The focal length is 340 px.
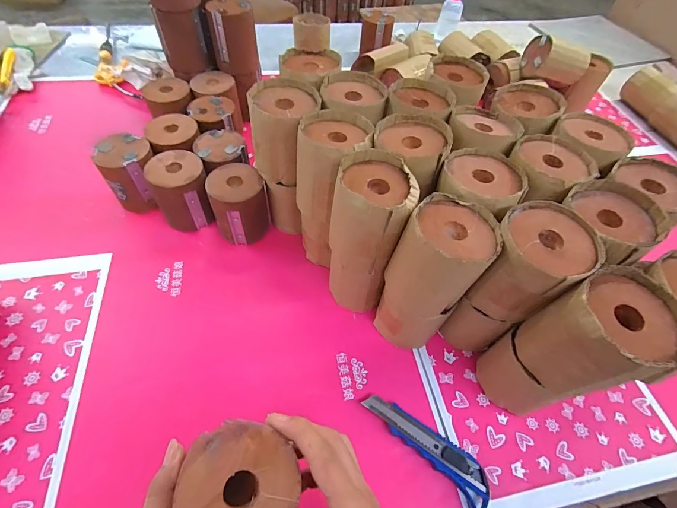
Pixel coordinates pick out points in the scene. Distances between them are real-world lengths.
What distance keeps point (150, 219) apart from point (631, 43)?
1.399 metres

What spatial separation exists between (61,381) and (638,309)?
0.603m

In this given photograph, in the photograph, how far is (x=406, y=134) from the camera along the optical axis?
39.6 centimetres

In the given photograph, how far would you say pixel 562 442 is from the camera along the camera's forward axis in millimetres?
403

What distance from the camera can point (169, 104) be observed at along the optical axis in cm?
58.9

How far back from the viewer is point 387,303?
40.7 centimetres

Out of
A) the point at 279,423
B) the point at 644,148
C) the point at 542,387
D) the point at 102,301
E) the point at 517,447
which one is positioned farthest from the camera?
the point at 644,148

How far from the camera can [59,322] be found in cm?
45.0

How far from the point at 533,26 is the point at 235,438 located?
4.473 ft

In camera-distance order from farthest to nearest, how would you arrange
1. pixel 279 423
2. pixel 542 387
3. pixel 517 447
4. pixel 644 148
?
pixel 644 148 > pixel 517 447 > pixel 542 387 > pixel 279 423

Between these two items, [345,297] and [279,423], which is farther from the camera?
[345,297]

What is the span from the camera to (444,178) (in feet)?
1.178

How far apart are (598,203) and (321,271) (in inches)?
13.46

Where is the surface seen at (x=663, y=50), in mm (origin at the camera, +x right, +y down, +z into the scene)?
(962, -603, 1008)

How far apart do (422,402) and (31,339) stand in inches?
19.69

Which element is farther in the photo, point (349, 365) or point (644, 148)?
point (644, 148)

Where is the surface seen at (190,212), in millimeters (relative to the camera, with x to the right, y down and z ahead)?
(-223, -64, 515)

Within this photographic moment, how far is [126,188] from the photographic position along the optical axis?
0.526 meters

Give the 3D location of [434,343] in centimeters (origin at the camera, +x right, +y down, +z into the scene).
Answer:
(13.1, 12.3, 46.5)

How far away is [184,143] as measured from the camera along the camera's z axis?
20.52 inches

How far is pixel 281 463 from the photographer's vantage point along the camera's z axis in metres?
0.236

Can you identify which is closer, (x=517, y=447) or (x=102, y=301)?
(x=517, y=447)

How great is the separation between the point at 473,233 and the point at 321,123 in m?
0.217
